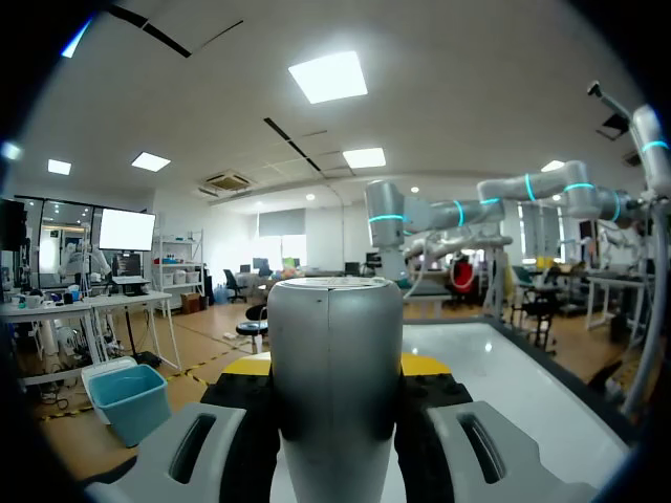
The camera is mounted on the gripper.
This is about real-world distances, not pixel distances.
distance from the spot at pixel (397,150) to the spot at pixel (214,193) is roughly 3.85 meters
The direct distance between the spot at pixel (498,263) and the spot at pixel (201,320) works out to 4.33 meters.
The spot at pixel (201,320) and the spot at pixel (358,118) differ in depth, and the closer of them is the spot at pixel (358,118).
Of the spot at pixel (397,150) and the spot at pixel (255,322), the one sitting further away is the spot at pixel (397,150).
A string stretched from the spot at pixel (255,322) to the spot at pixel (358,118) would measure 2.44 meters.
Of the spot at pixel (308,371) and the spot at pixel (498,263), the one nearer the lens is the spot at pixel (308,371).
